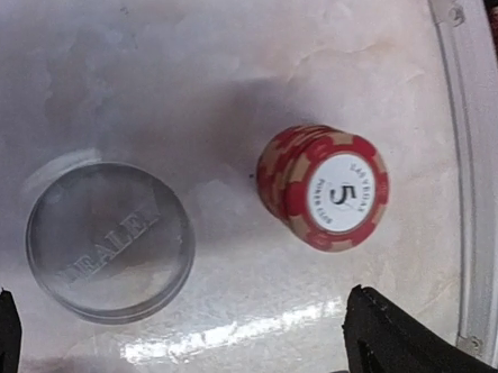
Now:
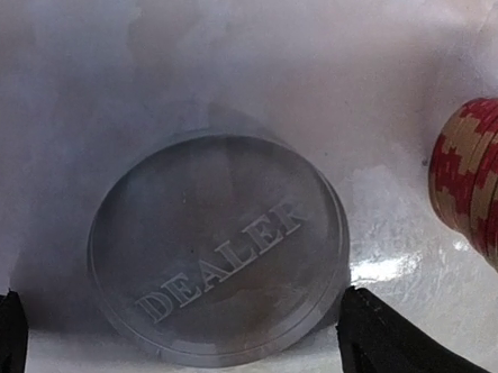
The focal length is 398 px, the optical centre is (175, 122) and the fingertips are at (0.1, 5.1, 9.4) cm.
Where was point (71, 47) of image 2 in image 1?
[11, 116]
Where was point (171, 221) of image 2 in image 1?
[75, 220]
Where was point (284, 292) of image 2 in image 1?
[157, 267]
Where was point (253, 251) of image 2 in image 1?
[129, 237]
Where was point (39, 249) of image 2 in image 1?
out of view
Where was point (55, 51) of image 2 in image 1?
[2, 118]
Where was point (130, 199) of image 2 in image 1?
[49, 209]
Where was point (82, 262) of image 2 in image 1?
[23, 253]
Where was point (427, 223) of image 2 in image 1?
[255, 214]
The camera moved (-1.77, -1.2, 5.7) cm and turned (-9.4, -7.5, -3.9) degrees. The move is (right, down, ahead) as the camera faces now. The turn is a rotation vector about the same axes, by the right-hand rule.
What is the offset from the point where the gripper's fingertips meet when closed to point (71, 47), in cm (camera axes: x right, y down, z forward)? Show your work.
In image 1: (11, 116)
Lens distortion: too large to triangulate
Depth by eye ≈ 8.7 cm
Right of the camera = (x - centre x) * depth / focal length = (71 - 175) * 8.7 / 398 = -2.3 cm
Down from the camera = (y - centre y) * depth / focal length = (47 - 122) * 8.7 / 398 = -1.6 cm
Offset = (right, down, depth) - fingertips = (-2.3, -1.6, 8.7) - (0.1, 5.1, 9.4) = (-2.4, -6.7, -0.7) cm
If I closed now, would that point be between the fingertips? no
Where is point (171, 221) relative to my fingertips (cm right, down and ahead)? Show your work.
In image 1: (75, 220)
Lens distortion: small
With the camera's turn undone = (75, 220) rotated by (9.4, 7.5, 3.9) degrees = (127, 146)
Parallax in y = 146 - 221 = -75 px
Pixels from centre = 146 - 122 = 24 px
Depth = (focal length * move down - pixels from centre * move ahead) / parallax = (398 * (-1.2) - 24 * 5.7) / (-75) = (-477.6 - 136.8) / (-75) = -614.4 / (-75) = 8.2 cm
Right of the camera = (x - centre x) * depth / focal length = (171 - 175) * 8.2 / 398 = -0.1 cm
Down from the camera = (y - centre y) * depth / focal length = (221 - 122) * 8.2 / 398 = 2.0 cm
Offset = (right, down, depth) - fingertips = (-0.1, 2.0, 8.2) - (0.1, 5.1, 9.4) = (-0.2, -3.1, -1.2) cm
If I closed now, would that point be between the fingertips? no
